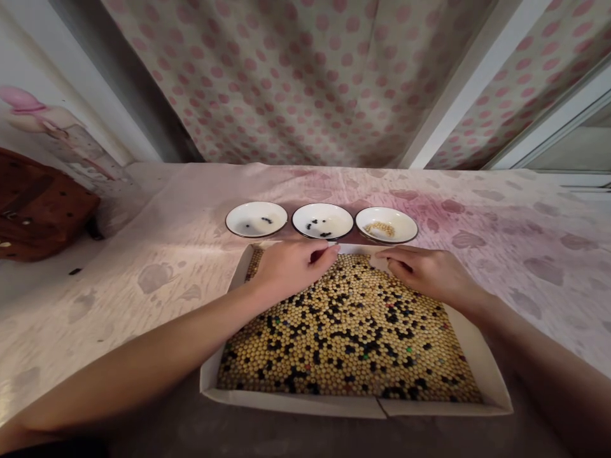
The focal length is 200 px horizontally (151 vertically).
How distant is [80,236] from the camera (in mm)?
355

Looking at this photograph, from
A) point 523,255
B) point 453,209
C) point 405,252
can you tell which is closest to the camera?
point 405,252

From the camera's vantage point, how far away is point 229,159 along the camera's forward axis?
2.325 feet

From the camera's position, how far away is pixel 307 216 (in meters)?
0.391

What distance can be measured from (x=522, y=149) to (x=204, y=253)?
3.017ft

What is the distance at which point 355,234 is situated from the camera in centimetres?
38.3

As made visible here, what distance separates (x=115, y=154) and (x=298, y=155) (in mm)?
520

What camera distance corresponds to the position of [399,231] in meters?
0.379

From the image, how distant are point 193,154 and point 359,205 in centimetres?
57.3

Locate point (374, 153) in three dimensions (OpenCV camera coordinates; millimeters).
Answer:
(235, -345, 678)

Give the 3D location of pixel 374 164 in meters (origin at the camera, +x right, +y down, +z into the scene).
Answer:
(0.253, -0.318, 0.733)

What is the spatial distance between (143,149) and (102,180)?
0.232 m

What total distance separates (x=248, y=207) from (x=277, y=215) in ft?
0.193

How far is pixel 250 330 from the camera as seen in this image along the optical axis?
0.858ft

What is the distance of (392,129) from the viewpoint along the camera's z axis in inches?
22.61

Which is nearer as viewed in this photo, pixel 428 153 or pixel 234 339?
pixel 234 339

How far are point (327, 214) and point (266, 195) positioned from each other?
0.538 feet

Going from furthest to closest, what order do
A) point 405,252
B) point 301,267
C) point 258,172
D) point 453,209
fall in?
1. point 258,172
2. point 453,209
3. point 405,252
4. point 301,267

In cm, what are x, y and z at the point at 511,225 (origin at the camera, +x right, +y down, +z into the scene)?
(43.7, -1.0, 43.1)

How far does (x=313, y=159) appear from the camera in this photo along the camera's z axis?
665 mm

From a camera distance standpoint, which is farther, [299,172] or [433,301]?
[299,172]

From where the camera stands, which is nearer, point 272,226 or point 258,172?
point 272,226

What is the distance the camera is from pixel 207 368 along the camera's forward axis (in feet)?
0.708
